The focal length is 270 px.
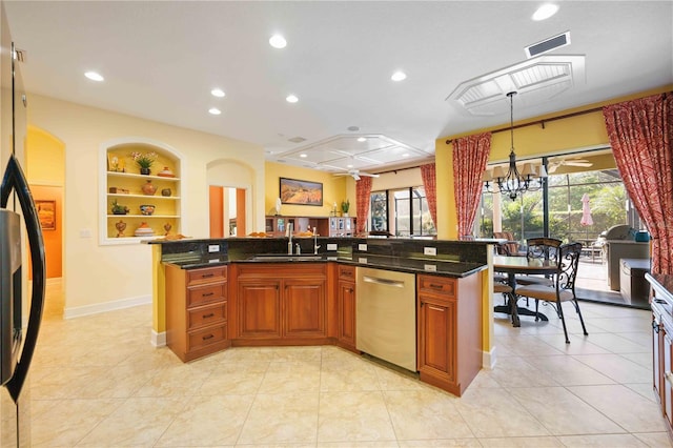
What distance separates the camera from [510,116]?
454 centimetres

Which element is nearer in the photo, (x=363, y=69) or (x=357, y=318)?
(x=357, y=318)

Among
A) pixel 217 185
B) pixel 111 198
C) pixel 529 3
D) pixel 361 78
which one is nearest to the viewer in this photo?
pixel 529 3

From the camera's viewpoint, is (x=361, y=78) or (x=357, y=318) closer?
(x=357, y=318)

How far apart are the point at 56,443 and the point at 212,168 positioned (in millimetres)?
4853

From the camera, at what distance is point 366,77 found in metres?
3.28

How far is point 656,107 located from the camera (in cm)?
356

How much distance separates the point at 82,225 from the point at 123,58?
258cm

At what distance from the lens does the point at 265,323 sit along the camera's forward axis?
2.83 metres

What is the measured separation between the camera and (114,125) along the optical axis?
4.29 m

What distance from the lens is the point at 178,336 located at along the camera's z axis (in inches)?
105

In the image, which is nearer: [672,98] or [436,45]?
[436,45]

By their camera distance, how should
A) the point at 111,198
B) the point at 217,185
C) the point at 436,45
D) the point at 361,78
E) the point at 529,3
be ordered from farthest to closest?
the point at 217,185, the point at 111,198, the point at 361,78, the point at 436,45, the point at 529,3

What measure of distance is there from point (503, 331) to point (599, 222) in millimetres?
4055

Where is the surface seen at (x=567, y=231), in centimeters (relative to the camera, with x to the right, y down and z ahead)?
(461, 16, 549)

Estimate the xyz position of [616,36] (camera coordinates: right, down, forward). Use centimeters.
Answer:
(259, -173, 254)

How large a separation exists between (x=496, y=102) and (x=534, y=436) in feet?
13.2

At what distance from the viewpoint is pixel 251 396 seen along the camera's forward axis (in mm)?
2055

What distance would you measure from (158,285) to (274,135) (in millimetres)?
3598

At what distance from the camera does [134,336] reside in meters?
3.22

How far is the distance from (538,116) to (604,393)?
4.18 meters

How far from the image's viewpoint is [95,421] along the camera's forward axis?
182 centimetres

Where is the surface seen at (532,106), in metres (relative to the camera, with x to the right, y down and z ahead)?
(2.98, -1.78, 4.17)
